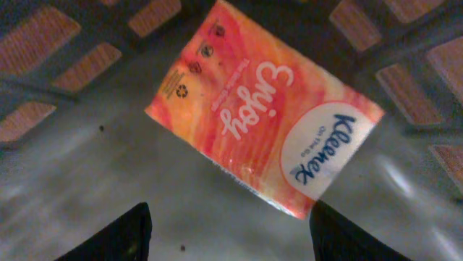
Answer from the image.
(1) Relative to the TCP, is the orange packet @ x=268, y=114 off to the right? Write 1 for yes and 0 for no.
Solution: 1
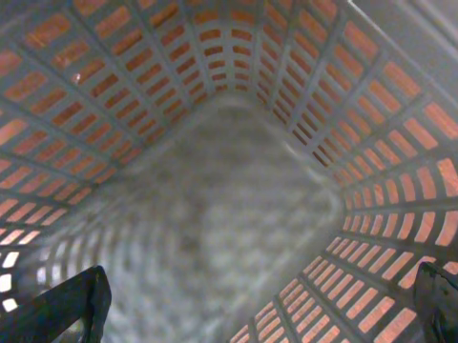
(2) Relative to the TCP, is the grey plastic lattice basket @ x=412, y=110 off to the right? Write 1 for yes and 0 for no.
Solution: 1
